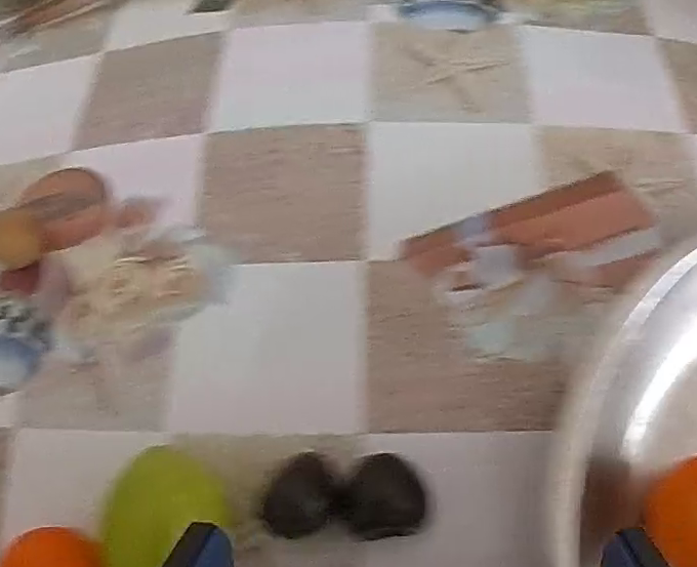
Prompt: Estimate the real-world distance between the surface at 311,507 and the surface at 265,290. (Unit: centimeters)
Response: Somewhere around 8.2 centimeters.

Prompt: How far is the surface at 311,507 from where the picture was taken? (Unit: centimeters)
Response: I'd estimate 16.7 centimeters.

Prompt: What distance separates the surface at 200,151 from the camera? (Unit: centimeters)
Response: It's 24.9 centimeters away.

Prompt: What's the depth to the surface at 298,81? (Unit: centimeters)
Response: 25.9 centimeters, roughly.

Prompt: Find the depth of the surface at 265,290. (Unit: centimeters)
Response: About 22.0 centimeters from the camera.

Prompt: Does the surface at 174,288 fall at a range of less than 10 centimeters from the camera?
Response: No.

